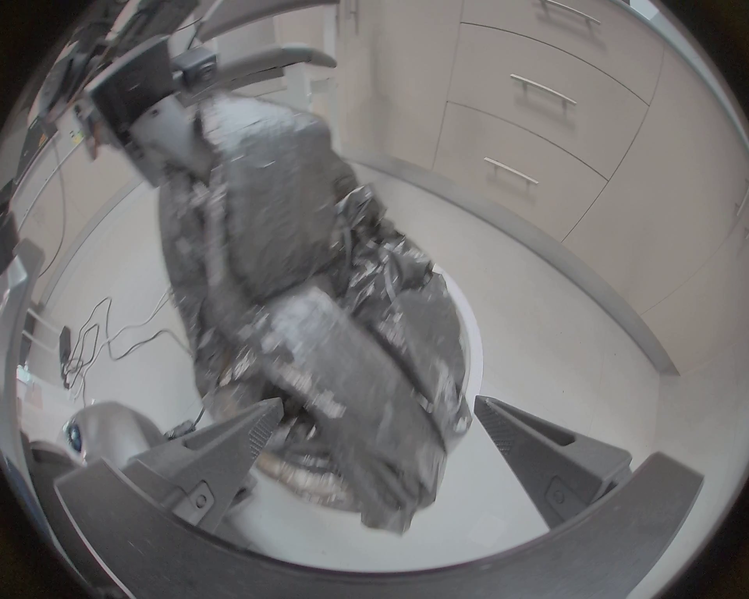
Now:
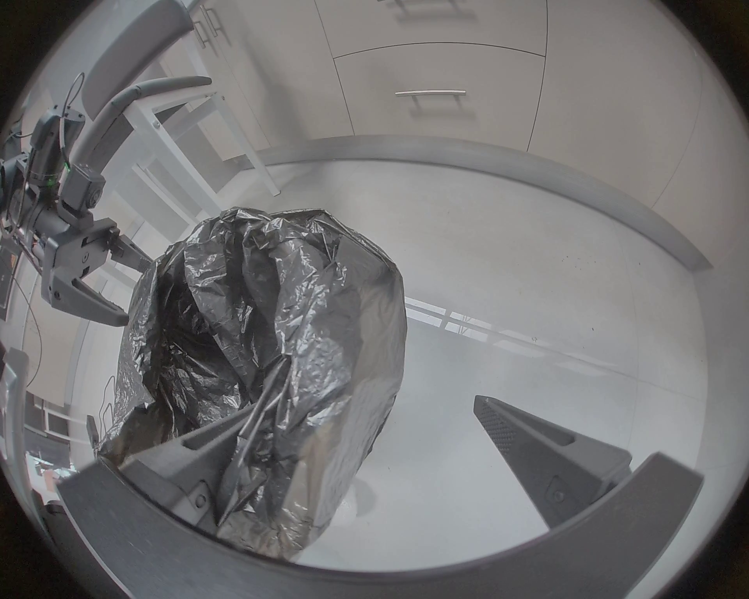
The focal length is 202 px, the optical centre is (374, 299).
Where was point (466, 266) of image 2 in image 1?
[489, 316]
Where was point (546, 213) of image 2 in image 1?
[557, 293]
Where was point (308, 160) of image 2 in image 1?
[376, 168]
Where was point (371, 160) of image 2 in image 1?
[433, 194]
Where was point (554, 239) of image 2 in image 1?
[555, 316]
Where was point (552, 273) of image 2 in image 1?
[546, 341]
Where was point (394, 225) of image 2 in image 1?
[443, 263]
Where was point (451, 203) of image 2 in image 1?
[490, 261]
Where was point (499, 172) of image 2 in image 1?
[532, 247]
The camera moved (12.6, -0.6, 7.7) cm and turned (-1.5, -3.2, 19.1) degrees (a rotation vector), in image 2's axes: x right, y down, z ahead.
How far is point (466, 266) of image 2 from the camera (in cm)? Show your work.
Match in image 1: (489, 316)
Lens distortion: too large to triangulate
Estimated depth ≈ 35.6 cm
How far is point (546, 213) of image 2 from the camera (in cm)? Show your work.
Match in image 1: (557, 293)
Lens distortion: too large to triangulate
Estimated depth ≈ 37.7 cm
